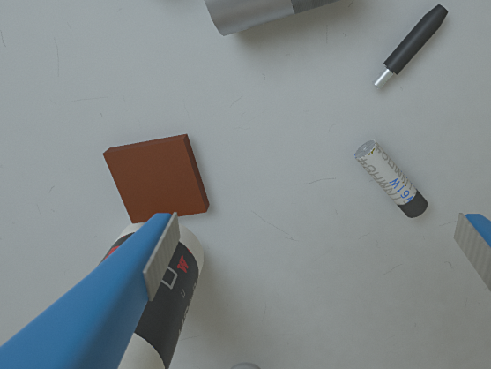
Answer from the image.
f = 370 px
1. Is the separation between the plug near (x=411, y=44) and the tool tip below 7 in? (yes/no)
yes
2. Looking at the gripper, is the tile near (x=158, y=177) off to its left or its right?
Left, that's it.
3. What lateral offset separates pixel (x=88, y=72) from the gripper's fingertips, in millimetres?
113 mm left or so.
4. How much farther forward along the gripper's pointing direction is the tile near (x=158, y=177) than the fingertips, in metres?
That'd be 0.095 m.
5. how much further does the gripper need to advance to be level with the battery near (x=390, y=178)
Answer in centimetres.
About 8.7 cm.
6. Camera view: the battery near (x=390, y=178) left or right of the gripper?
The answer is right.
